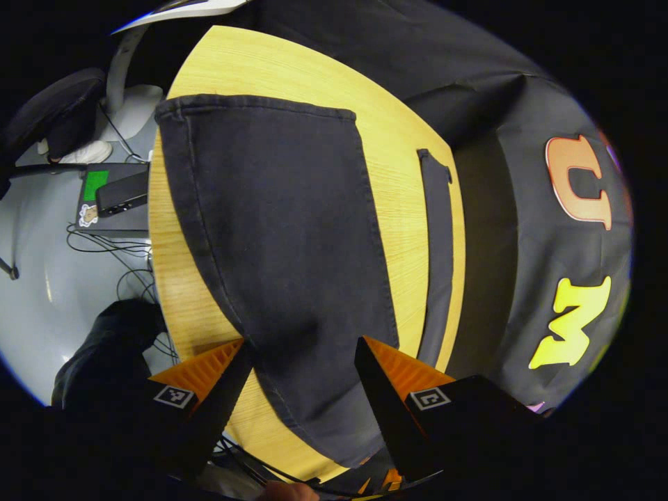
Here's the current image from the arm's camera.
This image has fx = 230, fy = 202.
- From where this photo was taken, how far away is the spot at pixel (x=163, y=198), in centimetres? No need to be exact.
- About 10 centimetres.
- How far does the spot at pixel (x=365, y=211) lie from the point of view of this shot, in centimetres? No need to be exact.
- About 23 centimetres.
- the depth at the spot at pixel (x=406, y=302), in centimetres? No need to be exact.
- About 33 centimetres.
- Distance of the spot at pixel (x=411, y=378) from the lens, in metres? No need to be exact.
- About 0.09 metres.
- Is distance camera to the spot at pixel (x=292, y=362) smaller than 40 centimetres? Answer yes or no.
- Yes.
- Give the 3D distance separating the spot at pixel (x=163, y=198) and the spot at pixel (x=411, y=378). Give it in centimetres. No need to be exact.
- About 17 centimetres.
